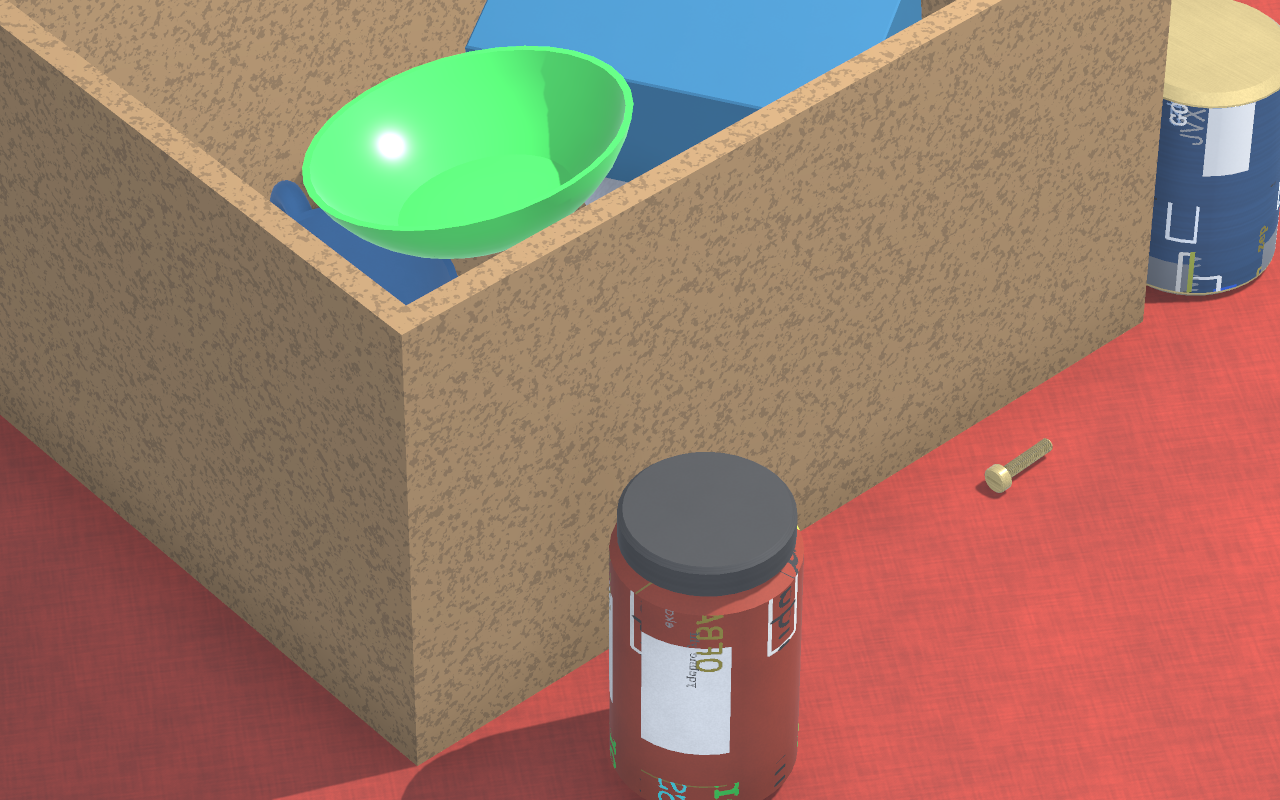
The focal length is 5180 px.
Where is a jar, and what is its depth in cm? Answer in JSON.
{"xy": [705, 630], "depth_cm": 190.9}
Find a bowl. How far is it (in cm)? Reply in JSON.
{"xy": [470, 150], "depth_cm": 204.8}
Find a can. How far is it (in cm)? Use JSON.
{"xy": [1217, 150], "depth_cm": 215.5}
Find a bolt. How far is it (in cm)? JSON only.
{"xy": [1005, 473], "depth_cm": 211.2}
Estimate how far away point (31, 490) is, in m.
2.118
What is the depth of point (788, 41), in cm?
207.5
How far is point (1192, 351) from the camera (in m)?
2.185
